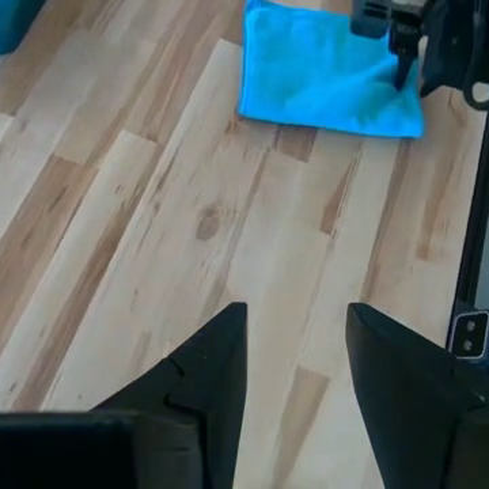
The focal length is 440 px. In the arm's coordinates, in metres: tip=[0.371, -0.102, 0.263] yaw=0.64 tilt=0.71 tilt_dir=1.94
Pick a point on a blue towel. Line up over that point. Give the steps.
Blue towel: pixel (319, 69)
Where the gripper would land: (204, 377)
Gap right in the picture ≈ 0.107 m
Gap up in the picture ≈ 0.311 m
Picture right, in the arm's axes = (cos(yaw), sin(yaw)) = (cos(0.64), sin(0.64)) = (0.802, 0.597)
Picture up, in the arm's axes = (-sin(yaw), cos(yaw)) = (-0.597, 0.802)
Move = gap right × picture right + gap up × picture up = 0.107 × (0.802, 0.597) + 0.311 × (-0.597, 0.802) = (-0.100, 0.313) m
Target = tip + move = (0.371, -0.102) + (-0.100, 0.313) = (0.271, 0.211) m
Distance to move = √((-0.100)² + 0.313²) = 0.329 m
Already lined up (within 0.02 m)? 0.329 ≥ 0.02, so no
